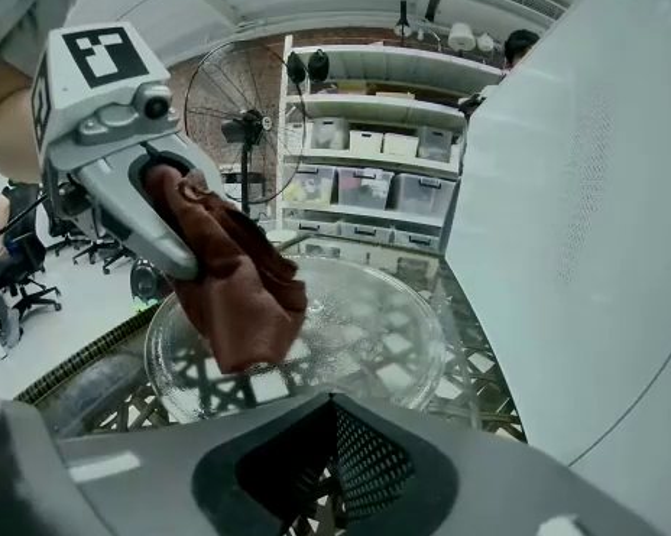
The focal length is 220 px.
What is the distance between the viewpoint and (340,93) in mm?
1566

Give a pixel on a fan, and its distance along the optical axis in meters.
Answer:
(236, 113), 0.912 meters

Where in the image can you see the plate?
(359, 328)

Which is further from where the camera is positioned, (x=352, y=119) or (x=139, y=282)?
(x=352, y=119)

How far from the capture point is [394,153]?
5.008 feet

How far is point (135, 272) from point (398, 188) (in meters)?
1.88

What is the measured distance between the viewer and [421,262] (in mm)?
433

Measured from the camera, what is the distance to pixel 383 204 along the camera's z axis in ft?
5.59

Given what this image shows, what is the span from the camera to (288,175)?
1.66 metres

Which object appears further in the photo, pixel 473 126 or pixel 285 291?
pixel 473 126

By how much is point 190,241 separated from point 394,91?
249.7 centimetres

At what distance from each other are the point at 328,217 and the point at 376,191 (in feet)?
1.48

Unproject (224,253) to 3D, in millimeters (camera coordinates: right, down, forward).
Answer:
(-57, -8, 107)

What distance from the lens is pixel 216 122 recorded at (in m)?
2.19

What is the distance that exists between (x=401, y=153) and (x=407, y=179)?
0.20m

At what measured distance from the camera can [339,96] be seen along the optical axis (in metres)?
1.42

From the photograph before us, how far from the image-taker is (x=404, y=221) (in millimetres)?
1754

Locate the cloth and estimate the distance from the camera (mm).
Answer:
(236,285), 102 mm

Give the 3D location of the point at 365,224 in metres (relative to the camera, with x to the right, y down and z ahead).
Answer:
(0.246, -0.363, 1.798)

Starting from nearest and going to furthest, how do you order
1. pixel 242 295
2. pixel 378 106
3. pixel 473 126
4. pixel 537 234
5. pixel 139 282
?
pixel 242 295, pixel 537 234, pixel 473 126, pixel 139 282, pixel 378 106
